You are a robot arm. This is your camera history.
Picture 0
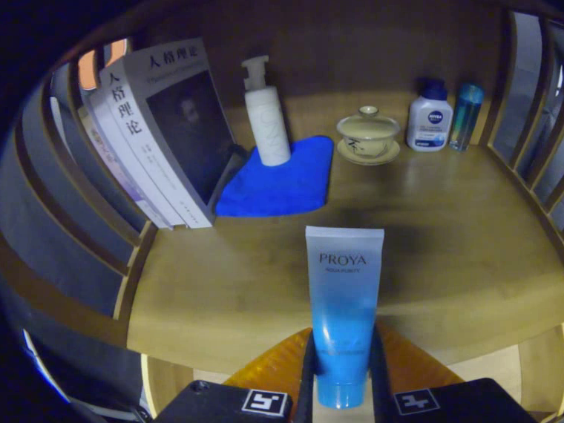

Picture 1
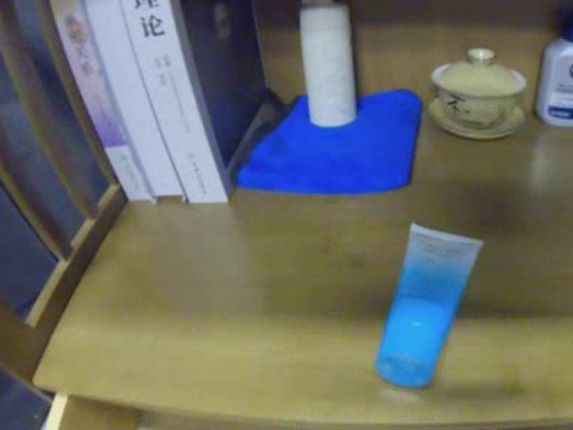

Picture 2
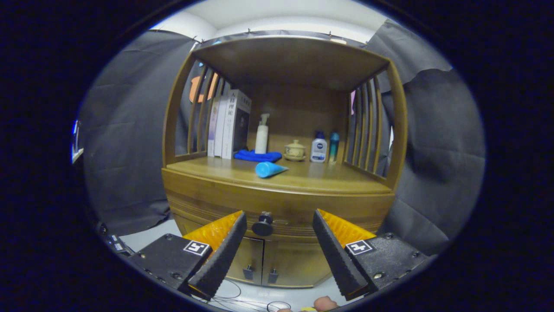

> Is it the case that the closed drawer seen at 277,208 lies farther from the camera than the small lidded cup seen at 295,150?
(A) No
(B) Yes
(A) No
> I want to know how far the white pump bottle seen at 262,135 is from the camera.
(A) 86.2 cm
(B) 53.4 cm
(B) 53.4 cm
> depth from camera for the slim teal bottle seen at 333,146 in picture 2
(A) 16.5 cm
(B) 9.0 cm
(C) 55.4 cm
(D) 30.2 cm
(C) 55.4 cm
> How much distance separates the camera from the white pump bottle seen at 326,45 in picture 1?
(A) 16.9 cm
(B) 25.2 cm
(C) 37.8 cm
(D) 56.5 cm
(C) 37.8 cm
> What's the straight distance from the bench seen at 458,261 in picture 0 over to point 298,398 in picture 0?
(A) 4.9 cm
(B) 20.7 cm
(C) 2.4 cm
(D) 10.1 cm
(B) 20.7 cm
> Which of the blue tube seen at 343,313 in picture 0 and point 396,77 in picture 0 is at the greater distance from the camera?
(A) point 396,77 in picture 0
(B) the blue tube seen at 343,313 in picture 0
(A) point 396,77 in picture 0
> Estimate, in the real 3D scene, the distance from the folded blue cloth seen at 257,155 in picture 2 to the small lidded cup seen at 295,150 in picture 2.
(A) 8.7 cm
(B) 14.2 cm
(B) 14.2 cm
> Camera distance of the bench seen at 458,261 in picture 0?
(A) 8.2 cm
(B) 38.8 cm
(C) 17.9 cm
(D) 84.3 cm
(C) 17.9 cm
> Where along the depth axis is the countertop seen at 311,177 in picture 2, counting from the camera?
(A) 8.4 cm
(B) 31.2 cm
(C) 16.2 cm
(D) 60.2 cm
(B) 31.2 cm
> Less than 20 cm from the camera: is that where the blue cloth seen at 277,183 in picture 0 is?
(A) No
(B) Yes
(A) No
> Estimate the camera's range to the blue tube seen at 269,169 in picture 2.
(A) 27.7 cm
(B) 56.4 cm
(A) 27.7 cm
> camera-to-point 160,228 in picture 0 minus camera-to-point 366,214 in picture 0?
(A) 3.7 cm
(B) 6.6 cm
(B) 6.6 cm
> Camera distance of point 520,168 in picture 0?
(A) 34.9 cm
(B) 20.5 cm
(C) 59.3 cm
(B) 20.5 cm
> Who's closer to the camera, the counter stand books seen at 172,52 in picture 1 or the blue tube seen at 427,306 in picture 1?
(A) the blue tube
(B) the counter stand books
(A) the blue tube
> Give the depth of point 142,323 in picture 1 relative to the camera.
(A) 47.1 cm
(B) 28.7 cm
(B) 28.7 cm
